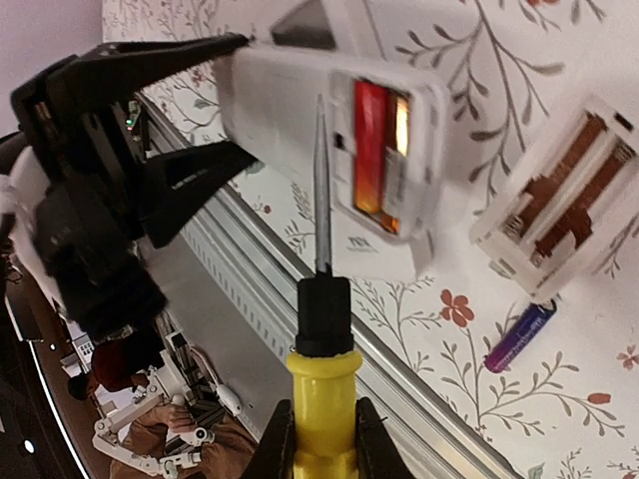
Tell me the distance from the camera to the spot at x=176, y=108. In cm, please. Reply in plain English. 27.9cm from the camera.
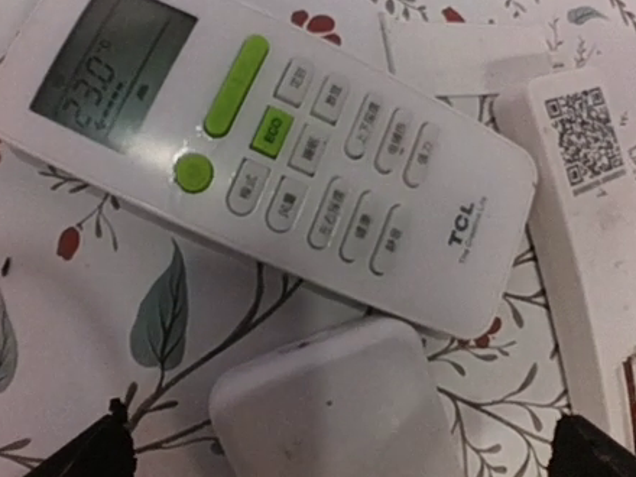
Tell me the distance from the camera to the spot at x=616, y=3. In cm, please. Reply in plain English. 15.9cm from the camera.
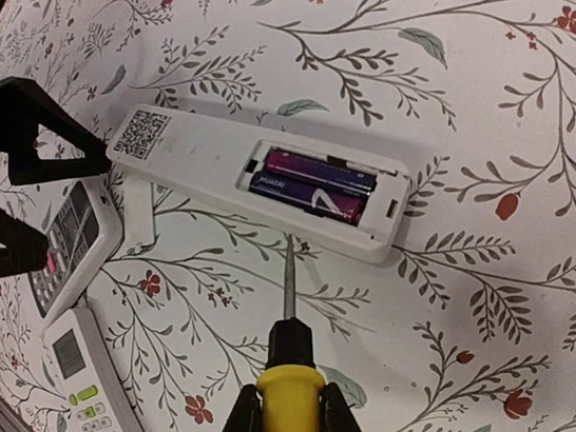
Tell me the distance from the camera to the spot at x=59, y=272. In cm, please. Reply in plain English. 20.2cm from the camera.
